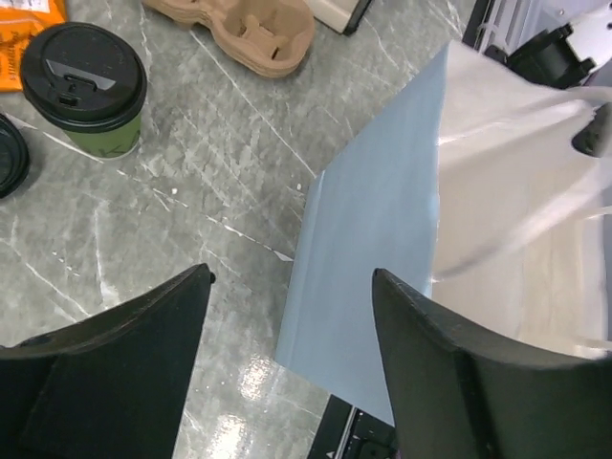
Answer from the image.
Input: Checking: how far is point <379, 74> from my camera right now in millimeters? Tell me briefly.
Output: 523 mm or so.
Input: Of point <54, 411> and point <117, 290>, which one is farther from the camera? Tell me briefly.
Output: Point <117, 290>, I'd say.
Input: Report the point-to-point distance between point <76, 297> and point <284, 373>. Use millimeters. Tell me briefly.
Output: Approximately 224 mm.
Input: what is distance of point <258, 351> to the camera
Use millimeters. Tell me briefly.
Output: 403 mm, roughly.
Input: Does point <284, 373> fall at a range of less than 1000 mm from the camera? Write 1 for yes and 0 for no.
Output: 1
